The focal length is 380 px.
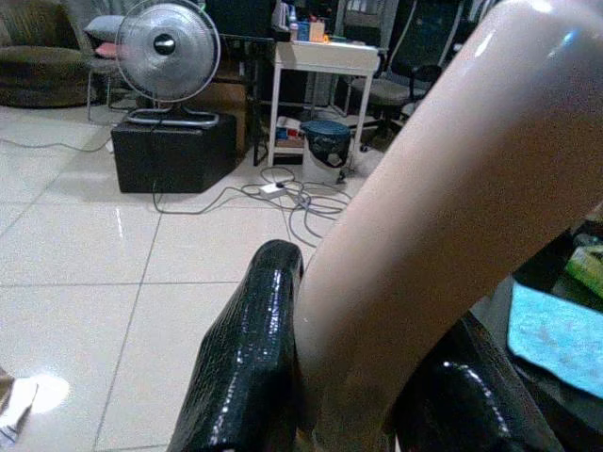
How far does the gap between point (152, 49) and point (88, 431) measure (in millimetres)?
1298

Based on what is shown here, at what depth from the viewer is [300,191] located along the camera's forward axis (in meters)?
1.765

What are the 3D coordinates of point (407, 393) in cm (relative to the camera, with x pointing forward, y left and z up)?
(6.3, -1.8, -2.8)

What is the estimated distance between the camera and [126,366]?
3.048ft

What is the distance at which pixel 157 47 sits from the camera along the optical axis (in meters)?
1.472

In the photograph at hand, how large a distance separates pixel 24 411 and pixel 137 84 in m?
1.170

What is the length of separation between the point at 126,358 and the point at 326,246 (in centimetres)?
103.9

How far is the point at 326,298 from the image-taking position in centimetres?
5.8

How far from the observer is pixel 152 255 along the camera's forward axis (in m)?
1.285

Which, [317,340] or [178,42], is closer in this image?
[317,340]

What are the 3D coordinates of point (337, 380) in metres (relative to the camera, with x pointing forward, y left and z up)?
(0.060, -0.006, -0.025)

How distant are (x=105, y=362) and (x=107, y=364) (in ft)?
0.041

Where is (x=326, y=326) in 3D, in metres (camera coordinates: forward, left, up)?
(0.059, -0.004, -0.016)

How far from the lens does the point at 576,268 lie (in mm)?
891

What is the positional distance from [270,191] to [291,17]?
78.5 cm

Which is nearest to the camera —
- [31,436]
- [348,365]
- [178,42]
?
[348,365]

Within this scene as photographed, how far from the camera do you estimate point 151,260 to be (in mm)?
1261

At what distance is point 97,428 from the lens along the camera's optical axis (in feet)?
2.641

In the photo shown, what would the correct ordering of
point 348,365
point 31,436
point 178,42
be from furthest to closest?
1. point 178,42
2. point 31,436
3. point 348,365

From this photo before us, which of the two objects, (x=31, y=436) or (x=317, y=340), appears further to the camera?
(x=31, y=436)

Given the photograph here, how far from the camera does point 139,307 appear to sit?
42.84 inches
